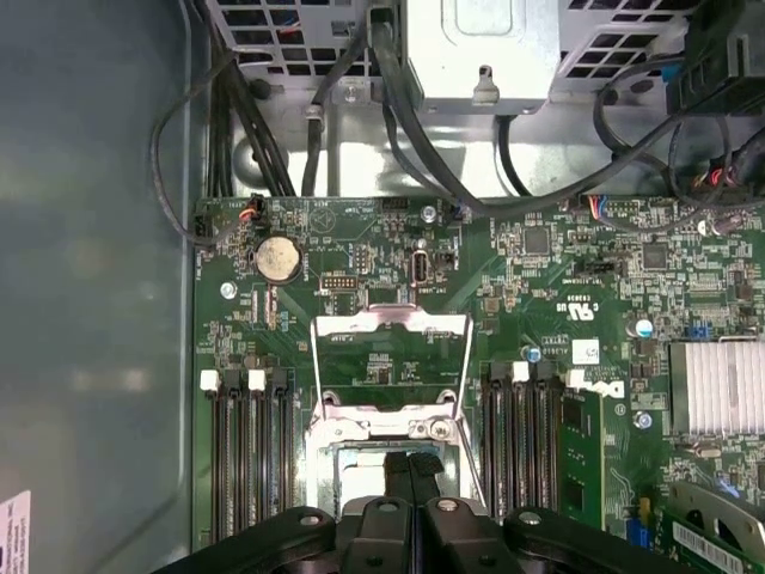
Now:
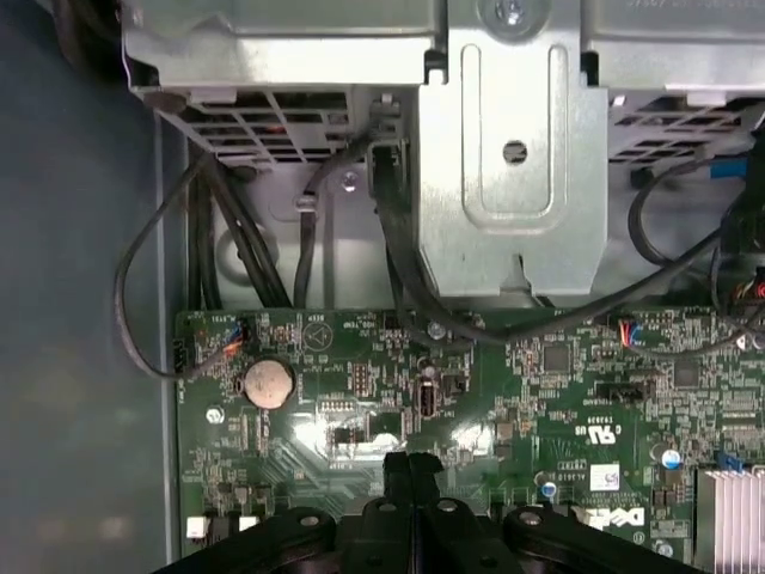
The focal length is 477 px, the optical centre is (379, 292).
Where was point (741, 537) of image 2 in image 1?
[712, 402]
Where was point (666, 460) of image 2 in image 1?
[640, 330]
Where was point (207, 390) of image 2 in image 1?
[222, 267]
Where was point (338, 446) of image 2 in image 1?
[340, 319]
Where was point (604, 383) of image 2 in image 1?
[580, 263]
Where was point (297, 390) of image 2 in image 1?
[303, 267]
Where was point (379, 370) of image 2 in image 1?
[377, 250]
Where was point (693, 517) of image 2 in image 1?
[669, 389]
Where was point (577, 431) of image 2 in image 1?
[558, 307]
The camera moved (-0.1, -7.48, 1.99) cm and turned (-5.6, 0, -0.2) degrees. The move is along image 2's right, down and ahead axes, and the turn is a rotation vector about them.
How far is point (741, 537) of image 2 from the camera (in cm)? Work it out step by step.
Same point in image 1: (712, 402)
Lens distortion: small
With the camera's turn undone = (712, 402) rotated by (5.6, 0, 0.2) degrees = (706, 355)
Shift in y = 355 - 537 = -182 px
Pixels from centre = 355 - 292 = 63 px
Depth = (focal length * move down - pixels from centre * move ahead) / shift = (477 * (-7.48) - 63 * 1.99) / (-182) = (-3567.96 - 125.37) / (-182) = -3693.33 / (-182) = 20.3 cm
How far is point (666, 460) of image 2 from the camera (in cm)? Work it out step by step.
Same point in image 1: (640, 330)
Lens distortion: small
With the camera's turn undone = (640, 330) rotated by (5.6, 0, 0.2) degrees = (639, 284)
Shift in y = 284 - 460 = -176 px
Pixels from centre = 284 - 292 = -8 px
Depth = (focal length * move down - pixels from centre * move ahead) / shift = (477 * (-7.48) - (-8) * 1.99) / (-176) = (-3567.96 - (-15.92)) / (-176) = -3552.04 / (-176) = 20.2 cm
